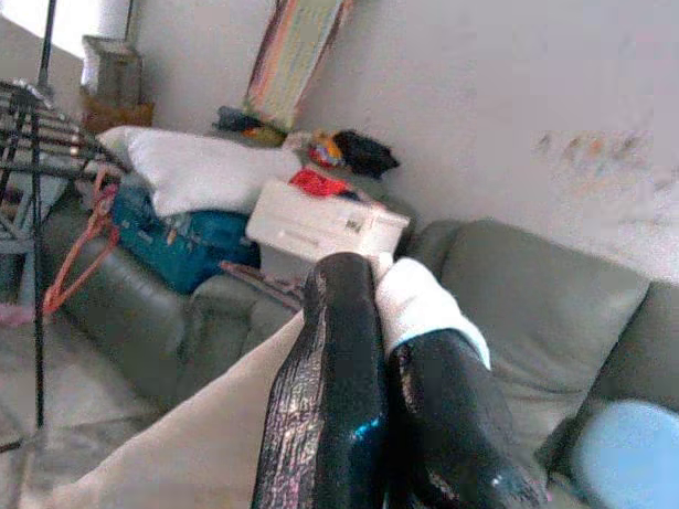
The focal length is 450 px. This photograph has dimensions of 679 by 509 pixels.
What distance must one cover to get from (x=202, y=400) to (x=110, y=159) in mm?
908

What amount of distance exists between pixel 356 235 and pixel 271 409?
1.147 m

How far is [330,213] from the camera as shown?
1.242m

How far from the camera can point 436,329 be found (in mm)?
69

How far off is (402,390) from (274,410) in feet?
0.063

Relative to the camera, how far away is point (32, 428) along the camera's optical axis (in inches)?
45.53

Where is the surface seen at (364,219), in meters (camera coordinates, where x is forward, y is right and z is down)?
(1.209, 0.068, -0.095)

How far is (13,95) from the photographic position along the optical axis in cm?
112.0

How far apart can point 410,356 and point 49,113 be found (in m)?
1.310

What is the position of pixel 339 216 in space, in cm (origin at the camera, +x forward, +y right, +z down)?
(123.5, -0.1, -10.3)

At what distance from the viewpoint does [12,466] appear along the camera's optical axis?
1057 millimetres

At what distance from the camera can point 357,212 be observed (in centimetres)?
121.8

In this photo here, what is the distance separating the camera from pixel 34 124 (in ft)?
3.462

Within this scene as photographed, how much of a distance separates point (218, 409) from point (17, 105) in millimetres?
1290

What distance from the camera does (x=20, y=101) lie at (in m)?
1.103

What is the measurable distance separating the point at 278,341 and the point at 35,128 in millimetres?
1230

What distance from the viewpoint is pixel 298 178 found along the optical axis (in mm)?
1318

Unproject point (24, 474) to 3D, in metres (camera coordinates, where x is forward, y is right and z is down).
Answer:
(1.051, -0.749, 0.523)
